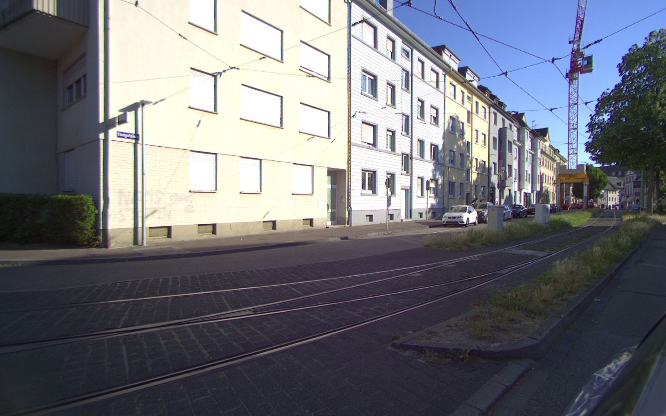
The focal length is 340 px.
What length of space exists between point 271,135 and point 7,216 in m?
9.62

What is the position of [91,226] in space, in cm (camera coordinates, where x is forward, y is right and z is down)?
(1067, -734, 68)

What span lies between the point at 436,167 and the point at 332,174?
1347 centimetres

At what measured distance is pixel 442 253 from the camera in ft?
33.1

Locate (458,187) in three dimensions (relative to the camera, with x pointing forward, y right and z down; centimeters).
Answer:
(3486, 1311, -161)

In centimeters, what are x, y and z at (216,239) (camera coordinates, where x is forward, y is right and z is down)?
(1292, -419, 129)

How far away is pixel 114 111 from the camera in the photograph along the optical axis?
1084 cm

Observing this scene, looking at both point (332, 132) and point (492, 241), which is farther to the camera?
point (332, 132)

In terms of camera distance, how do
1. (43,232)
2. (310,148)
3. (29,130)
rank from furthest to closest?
(310,148), (29,130), (43,232)

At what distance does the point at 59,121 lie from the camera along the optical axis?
13582mm

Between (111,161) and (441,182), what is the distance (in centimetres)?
2613

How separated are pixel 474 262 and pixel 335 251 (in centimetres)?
419

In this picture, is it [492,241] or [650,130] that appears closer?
[492,241]

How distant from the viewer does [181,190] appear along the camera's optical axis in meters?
12.5

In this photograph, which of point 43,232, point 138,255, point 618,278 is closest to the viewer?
point 618,278

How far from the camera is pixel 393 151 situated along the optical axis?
2407 cm

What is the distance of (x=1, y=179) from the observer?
1263cm

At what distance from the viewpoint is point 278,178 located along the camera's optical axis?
16083mm

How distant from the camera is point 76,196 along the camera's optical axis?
10.4 metres

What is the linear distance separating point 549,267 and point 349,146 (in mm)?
13782

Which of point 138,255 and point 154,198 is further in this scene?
point 154,198

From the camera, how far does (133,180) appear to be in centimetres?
1131

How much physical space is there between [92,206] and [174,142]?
10.9 ft
